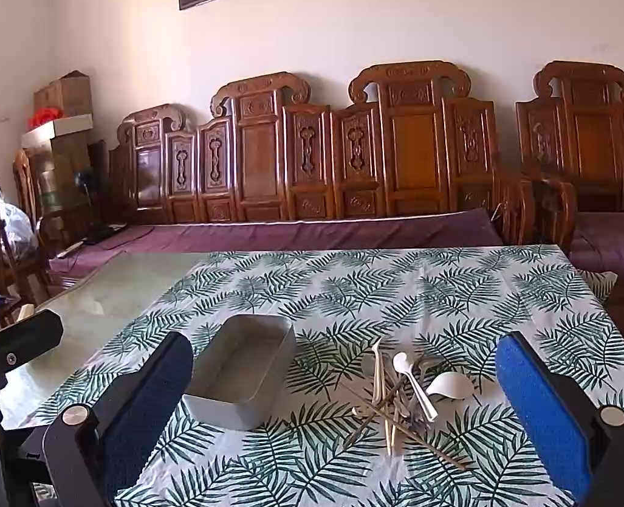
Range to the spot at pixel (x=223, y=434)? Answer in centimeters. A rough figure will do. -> 45
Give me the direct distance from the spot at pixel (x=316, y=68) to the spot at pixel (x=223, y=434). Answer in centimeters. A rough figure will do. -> 154
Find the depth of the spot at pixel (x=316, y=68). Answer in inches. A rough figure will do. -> 61
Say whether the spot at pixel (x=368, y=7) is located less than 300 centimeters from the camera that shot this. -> yes
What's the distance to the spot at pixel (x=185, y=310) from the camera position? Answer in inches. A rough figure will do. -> 31
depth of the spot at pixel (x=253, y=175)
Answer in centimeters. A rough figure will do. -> 172
